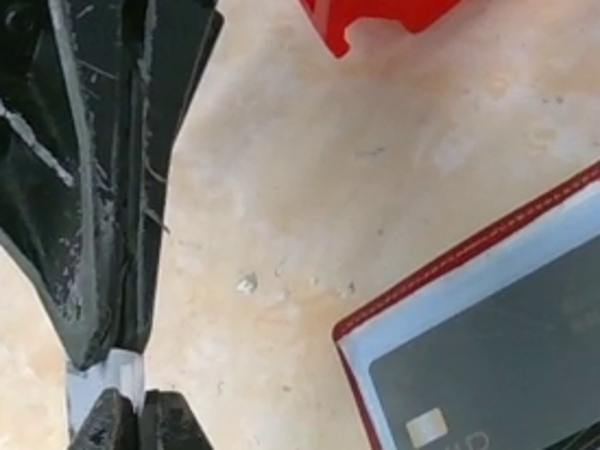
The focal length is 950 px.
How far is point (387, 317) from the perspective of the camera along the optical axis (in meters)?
0.295

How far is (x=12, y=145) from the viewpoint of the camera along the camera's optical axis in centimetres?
20.7

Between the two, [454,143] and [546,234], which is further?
[454,143]

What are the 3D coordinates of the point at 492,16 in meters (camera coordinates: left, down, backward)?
(-0.065, -0.072, -0.343)

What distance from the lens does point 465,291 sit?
0.284 meters

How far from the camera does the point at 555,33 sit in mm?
324

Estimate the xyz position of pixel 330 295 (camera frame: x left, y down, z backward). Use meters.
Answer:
(-0.010, 0.024, -0.325)

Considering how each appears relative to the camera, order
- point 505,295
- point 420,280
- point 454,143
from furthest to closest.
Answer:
point 454,143
point 420,280
point 505,295

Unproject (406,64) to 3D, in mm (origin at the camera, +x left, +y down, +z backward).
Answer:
(-38, -58, -355)

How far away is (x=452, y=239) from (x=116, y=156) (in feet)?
0.517

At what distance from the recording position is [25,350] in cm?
40.4

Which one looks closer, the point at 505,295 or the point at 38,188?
the point at 38,188

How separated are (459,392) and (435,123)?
103 mm

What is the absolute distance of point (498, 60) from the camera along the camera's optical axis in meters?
0.332

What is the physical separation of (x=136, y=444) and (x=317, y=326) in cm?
20.5

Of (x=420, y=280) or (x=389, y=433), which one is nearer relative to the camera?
(x=389, y=433)

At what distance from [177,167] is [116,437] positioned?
29.1 cm

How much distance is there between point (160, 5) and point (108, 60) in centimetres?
1.7

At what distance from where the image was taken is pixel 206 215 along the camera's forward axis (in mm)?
378

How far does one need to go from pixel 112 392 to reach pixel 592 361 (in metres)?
0.153

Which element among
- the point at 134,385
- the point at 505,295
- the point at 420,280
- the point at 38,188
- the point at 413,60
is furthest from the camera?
the point at 413,60

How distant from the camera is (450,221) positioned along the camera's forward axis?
31.2 centimetres

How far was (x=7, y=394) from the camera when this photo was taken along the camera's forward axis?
396 millimetres
